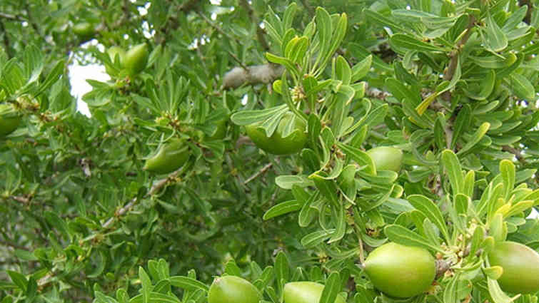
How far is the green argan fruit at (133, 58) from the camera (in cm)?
79.4
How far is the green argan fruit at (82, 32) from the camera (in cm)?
108.2
